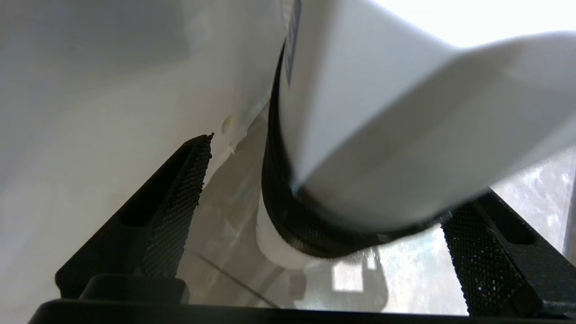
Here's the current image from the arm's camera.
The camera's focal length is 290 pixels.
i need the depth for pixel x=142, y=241 around 2.8 inches
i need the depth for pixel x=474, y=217 around 3.3 inches
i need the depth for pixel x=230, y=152 around 11.4 inches
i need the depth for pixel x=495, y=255 around 2.9 inches
